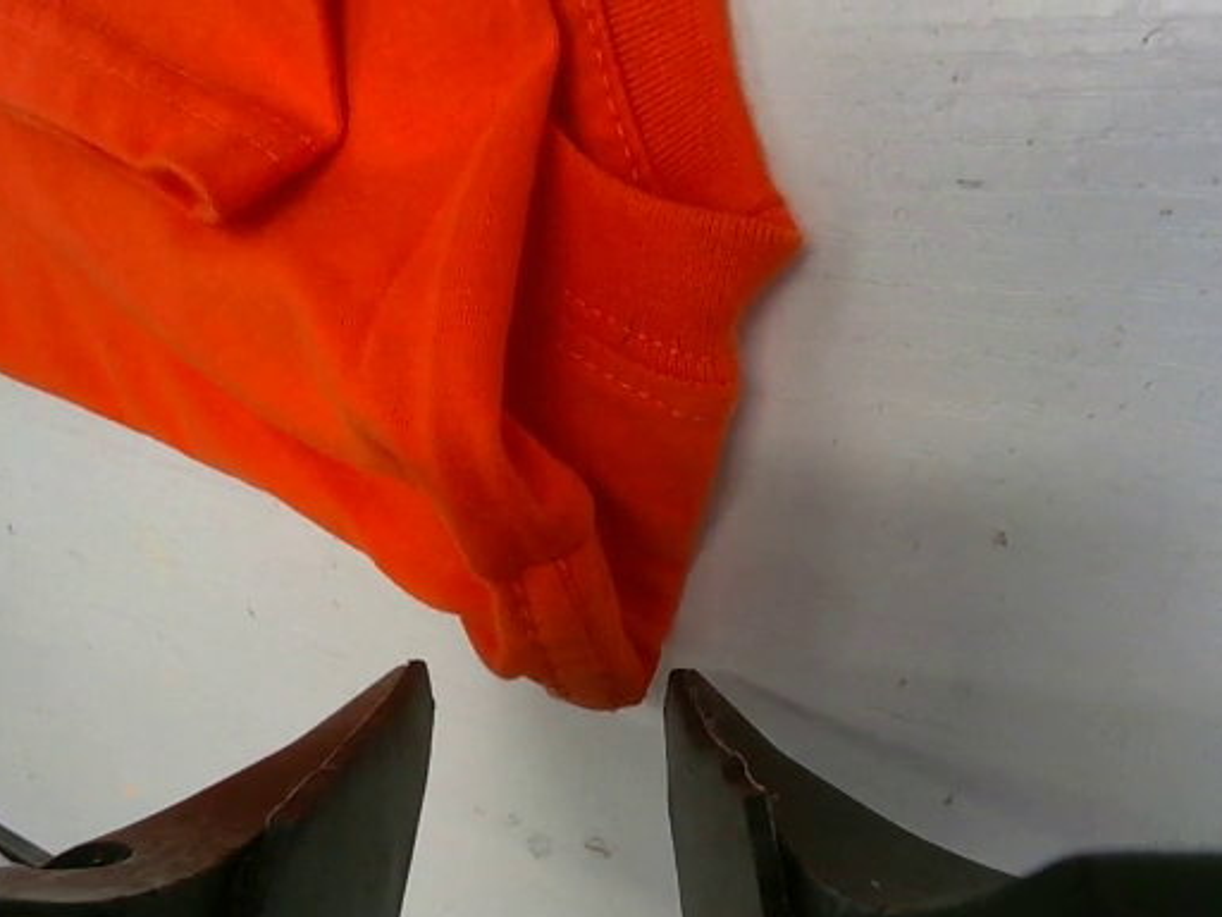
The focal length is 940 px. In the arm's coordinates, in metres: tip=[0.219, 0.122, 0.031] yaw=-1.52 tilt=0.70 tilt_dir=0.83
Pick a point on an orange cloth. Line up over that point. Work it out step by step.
Orange cloth: pixel (418, 261)
Going straight down, the gripper lands at: (610, 640)
Offset right in the image ≈ -0.014 m
Offset up in the image ≈ 0.065 m
Image right, in the arm's axes = (cos(yaw), sin(yaw)) = (cos(-1.52), sin(-1.52)) = (0.051, -0.999)
Image up, in the arm's axes = (-sin(yaw), cos(yaw)) = (0.999, 0.051)
Move = offset right * image right + offset up * image up = -0.014 * (0.051, -0.999) + 0.065 * (0.999, 0.051) = (0.064, 0.017) m
Target = tip + move = (0.219, 0.122) + (0.064, 0.017) = (0.283, 0.139) m
Distance to move = sqrt(0.064^2 + 0.017^2) = 0.066 m
Lined up before the move (within 0.02 m)? 0.066 >= 0.02, so no
